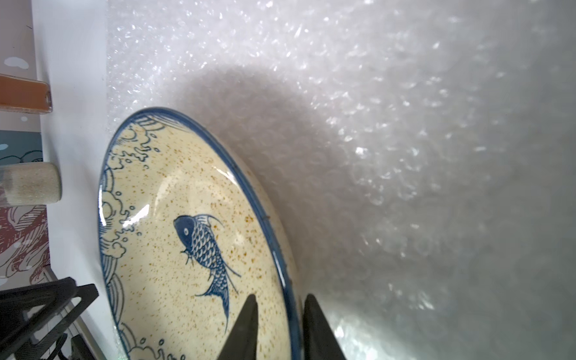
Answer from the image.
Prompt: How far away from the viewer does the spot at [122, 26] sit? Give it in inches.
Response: 7.2 in

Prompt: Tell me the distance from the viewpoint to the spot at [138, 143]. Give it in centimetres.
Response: 13.3 cm

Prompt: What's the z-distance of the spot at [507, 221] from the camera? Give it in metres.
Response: 0.072 m

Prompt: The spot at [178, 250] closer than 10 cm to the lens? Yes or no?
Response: no

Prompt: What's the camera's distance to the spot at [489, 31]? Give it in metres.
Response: 0.070 m

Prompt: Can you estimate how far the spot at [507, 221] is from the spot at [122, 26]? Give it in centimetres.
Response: 27.7 cm

